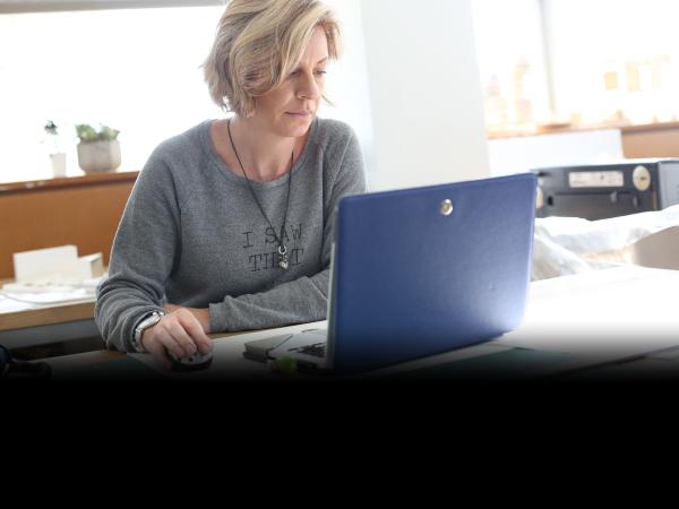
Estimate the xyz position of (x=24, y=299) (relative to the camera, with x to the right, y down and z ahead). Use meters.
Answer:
(-0.81, 0.11, 2.46)

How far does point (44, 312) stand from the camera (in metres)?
2.30

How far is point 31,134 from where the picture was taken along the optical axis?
3.58m

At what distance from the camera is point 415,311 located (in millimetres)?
1198

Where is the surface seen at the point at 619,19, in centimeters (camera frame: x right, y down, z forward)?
(130, -109, 443)

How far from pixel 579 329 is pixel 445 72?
1.57 m

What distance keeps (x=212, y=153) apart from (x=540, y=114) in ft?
9.97

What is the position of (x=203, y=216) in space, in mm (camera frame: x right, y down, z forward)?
(-253, -70, 1771)

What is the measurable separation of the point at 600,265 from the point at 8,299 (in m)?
1.51

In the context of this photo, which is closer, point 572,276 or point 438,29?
point 572,276

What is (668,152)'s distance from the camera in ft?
12.4

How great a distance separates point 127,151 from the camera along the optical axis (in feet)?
12.2

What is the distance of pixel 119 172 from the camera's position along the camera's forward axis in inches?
130

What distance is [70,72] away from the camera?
11.8 ft

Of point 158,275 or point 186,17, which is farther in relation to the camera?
point 186,17

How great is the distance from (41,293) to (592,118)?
2.72 m

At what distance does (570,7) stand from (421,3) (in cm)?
196

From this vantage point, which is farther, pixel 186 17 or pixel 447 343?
pixel 186 17

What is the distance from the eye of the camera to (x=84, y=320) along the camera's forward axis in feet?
7.79

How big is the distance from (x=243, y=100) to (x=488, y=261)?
72 cm

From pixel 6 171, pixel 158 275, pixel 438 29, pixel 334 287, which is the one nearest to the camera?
pixel 334 287

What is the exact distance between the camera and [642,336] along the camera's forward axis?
4.19ft

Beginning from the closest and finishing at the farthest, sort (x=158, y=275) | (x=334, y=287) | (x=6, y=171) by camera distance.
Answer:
(x=334, y=287), (x=158, y=275), (x=6, y=171)
